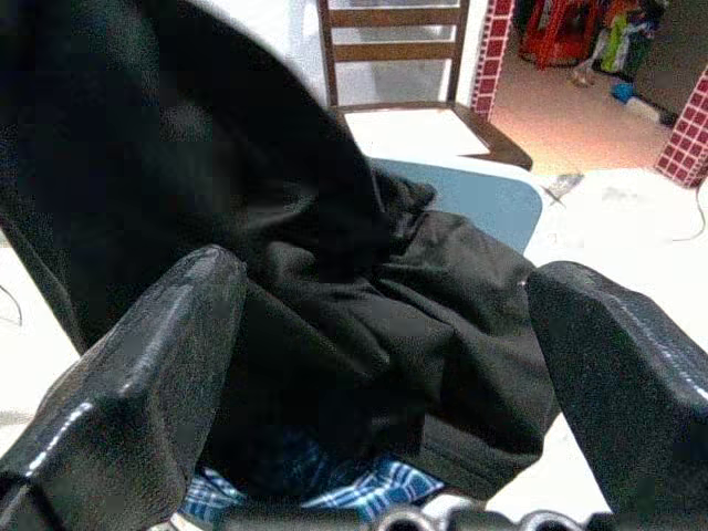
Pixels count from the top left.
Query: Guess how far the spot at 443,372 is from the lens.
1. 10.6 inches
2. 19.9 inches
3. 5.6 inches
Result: 1
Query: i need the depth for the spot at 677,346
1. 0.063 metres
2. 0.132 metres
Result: 1
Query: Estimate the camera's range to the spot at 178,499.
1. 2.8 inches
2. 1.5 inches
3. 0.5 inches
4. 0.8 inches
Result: 1
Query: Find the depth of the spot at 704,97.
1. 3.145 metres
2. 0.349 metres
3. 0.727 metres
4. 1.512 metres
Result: 4
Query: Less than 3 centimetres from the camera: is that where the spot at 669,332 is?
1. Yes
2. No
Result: 2
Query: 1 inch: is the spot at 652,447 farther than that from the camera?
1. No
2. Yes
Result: 2
